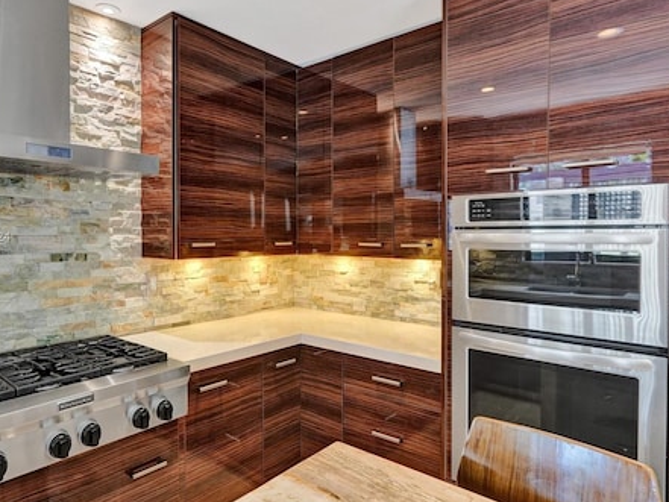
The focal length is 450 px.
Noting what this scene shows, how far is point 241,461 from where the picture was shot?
7.18ft

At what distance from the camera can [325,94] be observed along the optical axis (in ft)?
9.10

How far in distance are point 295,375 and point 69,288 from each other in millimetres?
1240

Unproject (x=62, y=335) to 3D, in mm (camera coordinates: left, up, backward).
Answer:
(1277, -397, -2025)

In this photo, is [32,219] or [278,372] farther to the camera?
[278,372]

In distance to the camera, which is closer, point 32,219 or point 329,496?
point 329,496

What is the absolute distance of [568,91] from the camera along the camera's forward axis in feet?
5.50

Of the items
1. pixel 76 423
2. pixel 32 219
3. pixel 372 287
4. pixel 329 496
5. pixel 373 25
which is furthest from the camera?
pixel 372 287

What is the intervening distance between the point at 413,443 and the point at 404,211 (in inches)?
45.4

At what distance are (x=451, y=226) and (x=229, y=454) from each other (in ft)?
4.80

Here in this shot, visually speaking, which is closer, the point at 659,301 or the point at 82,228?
the point at 659,301

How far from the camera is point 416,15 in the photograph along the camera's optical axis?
2.24 m

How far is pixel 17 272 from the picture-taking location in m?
1.86

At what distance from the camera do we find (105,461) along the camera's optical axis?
1.61 m

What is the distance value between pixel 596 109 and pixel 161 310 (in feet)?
7.28

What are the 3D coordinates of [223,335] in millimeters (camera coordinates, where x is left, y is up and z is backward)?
(600, -452, -2378)

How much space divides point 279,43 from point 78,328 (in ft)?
6.10

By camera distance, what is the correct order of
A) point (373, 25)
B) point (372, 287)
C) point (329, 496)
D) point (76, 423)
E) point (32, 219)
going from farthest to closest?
point (372, 287), point (373, 25), point (32, 219), point (76, 423), point (329, 496)

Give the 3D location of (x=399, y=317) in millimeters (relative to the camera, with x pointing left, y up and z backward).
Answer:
(-398, -414, -2863)

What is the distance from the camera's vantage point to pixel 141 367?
1.76m

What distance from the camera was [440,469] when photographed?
2039mm

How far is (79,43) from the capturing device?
6.71 feet

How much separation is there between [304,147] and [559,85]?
5.12 ft
